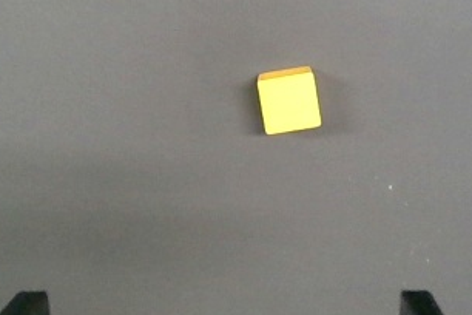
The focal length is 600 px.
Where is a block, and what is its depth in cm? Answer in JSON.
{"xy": [289, 102], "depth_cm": 53.1}
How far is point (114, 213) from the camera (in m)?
0.61
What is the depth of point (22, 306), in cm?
13.9
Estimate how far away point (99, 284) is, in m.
0.62
